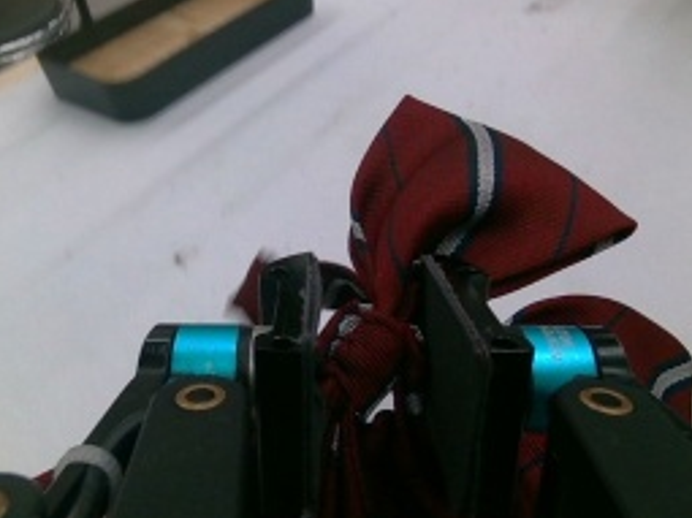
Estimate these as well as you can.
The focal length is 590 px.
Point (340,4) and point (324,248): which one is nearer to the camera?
Point (324,248).
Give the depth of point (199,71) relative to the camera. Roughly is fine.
Approx. 0.39 m.
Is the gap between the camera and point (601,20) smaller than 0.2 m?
No.
